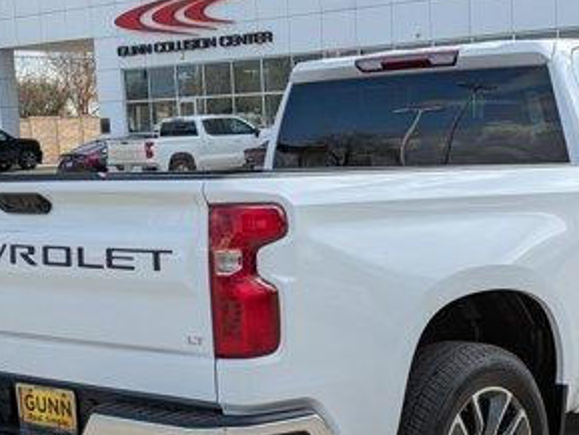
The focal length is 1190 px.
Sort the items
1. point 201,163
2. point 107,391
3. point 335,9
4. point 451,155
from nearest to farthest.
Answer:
point 107,391 < point 451,155 < point 201,163 < point 335,9

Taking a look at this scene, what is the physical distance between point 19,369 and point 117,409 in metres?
0.61

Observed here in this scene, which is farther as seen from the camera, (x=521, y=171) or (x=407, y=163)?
(x=407, y=163)

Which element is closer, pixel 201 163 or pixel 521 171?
pixel 521 171

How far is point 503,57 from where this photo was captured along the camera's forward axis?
201 inches

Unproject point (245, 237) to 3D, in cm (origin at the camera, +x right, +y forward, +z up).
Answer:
(-13, 347, -6)

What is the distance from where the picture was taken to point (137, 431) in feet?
11.8

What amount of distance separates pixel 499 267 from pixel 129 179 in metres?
1.35

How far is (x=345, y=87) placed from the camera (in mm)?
5647

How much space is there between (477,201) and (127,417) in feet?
4.77

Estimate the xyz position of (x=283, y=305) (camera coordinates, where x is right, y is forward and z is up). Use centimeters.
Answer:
(-2, 350, -26)

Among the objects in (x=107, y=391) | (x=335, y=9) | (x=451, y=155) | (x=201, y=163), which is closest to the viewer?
(x=107, y=391)

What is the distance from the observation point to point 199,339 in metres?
3.55

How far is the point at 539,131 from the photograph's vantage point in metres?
5.00

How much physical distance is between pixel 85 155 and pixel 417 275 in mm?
33924

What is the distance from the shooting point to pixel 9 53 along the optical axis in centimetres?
5180

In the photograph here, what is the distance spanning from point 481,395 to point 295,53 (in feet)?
118

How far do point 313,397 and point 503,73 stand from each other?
6.97 ft

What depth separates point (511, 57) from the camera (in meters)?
5.10

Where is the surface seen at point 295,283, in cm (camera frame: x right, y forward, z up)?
(2, 353, -20)

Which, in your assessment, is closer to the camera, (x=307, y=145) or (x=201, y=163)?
(x=307, y=145)

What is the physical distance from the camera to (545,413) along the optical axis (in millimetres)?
4494

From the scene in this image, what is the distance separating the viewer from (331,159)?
5.62 metres
